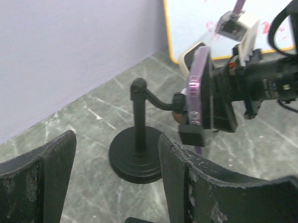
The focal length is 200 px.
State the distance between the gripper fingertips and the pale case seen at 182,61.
about 22.1 cm
